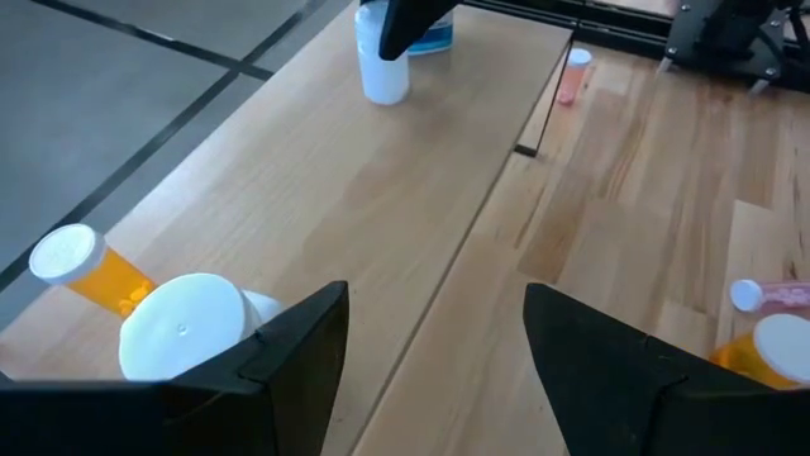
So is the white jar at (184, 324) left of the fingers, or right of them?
left
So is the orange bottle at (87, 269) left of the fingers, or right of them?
left
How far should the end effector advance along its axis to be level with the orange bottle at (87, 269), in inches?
2.2 inches
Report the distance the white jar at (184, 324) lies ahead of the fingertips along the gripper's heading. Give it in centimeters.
1.1 centimeters
